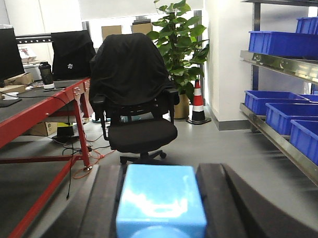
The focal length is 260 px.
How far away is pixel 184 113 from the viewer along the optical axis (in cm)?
334.9

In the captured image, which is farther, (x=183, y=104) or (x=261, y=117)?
(x=183, y=104)

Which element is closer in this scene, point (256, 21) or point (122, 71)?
point (122, 71)

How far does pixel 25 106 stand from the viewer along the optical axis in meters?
1.58

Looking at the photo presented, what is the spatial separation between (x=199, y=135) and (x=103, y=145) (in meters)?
1.02

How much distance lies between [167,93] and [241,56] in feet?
3.21

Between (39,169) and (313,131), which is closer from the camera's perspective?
(313,131)

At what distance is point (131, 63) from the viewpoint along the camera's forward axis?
2.08m

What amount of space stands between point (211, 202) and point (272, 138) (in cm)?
203.5

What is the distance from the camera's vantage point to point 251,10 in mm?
2399

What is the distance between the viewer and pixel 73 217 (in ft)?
0.25

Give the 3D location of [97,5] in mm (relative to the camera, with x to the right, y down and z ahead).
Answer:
(-780, -1445, 3282)

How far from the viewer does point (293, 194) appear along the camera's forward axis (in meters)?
1.73

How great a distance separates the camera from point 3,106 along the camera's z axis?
1601 millimetres

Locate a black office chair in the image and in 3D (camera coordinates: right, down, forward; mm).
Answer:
(138, 100), at (-163, -145, 2042)

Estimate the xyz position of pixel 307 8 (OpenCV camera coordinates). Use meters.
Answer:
(1.364, -1.011, 2.370)

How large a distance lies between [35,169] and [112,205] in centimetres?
254.1

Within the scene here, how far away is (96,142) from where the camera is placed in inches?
109.76
